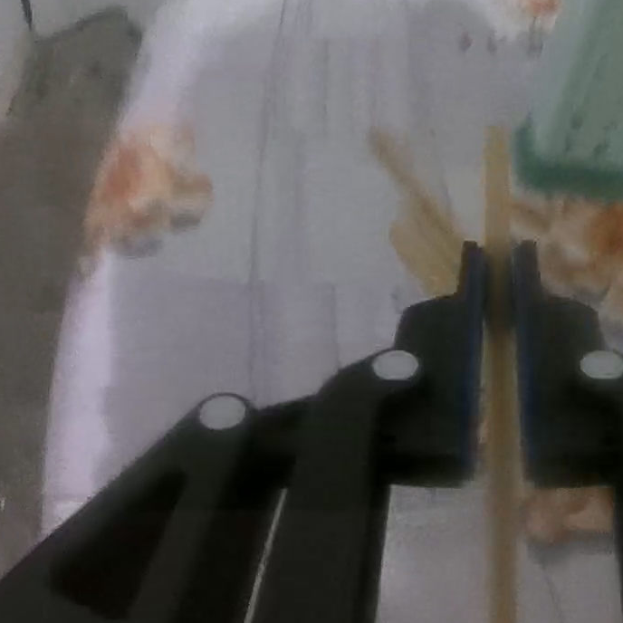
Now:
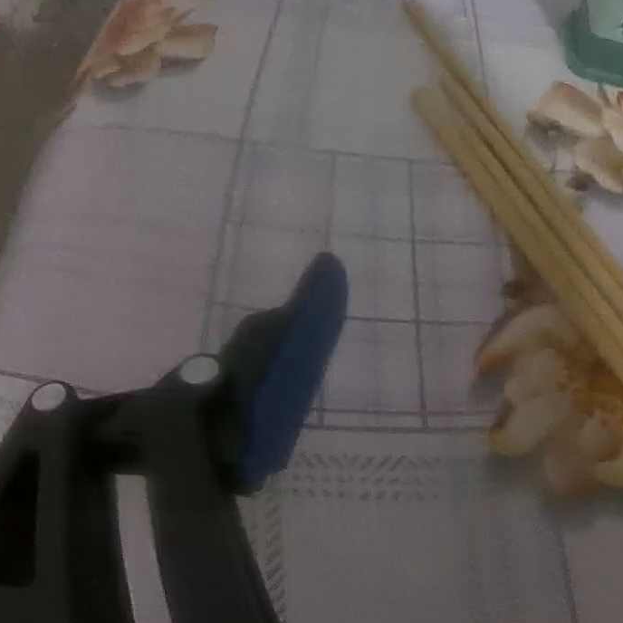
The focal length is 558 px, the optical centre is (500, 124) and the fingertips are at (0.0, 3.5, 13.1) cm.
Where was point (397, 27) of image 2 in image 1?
[366, 158]
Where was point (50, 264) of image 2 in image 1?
[101, 407]
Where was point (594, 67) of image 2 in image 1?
[541, 181]
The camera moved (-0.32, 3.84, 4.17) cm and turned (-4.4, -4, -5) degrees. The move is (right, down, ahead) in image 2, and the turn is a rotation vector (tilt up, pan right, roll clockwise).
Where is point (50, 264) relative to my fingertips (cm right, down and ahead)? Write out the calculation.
Match in image 1: (101, 407)
Lens distortion: too large to triangulate
Depth by eye: about 13.0 cm
Right of the camera: about -14.3 cm
Down from the camera: about 4.5 cm
Offset = (right, down, depth) - fingertips = (-14.3, 4.5, 13.0) - (0.0, 3.5, 13.1) = (-14.3, 1.0, -0.1) cm
If I closed now, would that point be between the fingertips? no
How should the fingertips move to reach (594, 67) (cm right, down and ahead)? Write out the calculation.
Match in image 1: (541, 181)
Lens distortion: small
Without the rotation = (541, 181) rotated by (4.4, 4, 5) degrees = (577, 143)
Disparity in y = 143 - 67 = 76 px
Pixels from centre = 143 - 124 = 19 px
Depth = (focal length * move down - pixels from centre * move ahead) / disparity = (558 * 3.84 - 19 * 4.17) / 76 = (2142.72 - 79.23) / 76 = 2063.49 / 76 = 27.2 cm
Right of the camera = (x - centre x) * depth / focal length = (594 - 500) * 27.2 / 558 = 4.6 cm
Down from the camera = (y - centre y) * depth / focal length = (67 - 124) * 27.2 / 558 = -2.8 cm
Offset = (right, down, depth) - fingertips = (4.6, -2.8, 27.2) - (0.0, 3.5, 13.1) = (4.6, -6.3, 14.1) cm
If I closed now, would that point be between the fingertips? no
